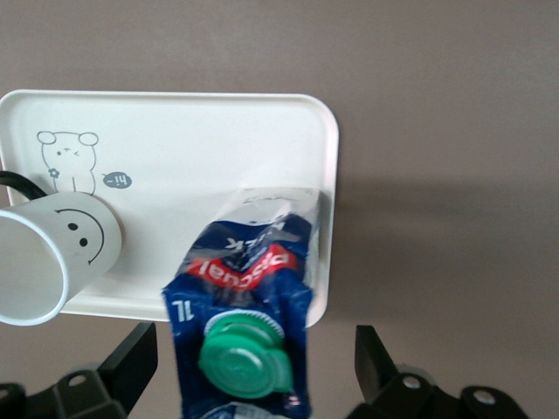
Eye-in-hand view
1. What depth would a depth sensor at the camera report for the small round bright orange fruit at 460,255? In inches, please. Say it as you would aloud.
Not in view.
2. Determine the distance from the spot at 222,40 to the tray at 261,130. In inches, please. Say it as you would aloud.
Three inches.
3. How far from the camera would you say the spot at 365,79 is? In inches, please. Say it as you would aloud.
Eleven inches.
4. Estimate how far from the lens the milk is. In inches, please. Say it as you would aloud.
Five inches.
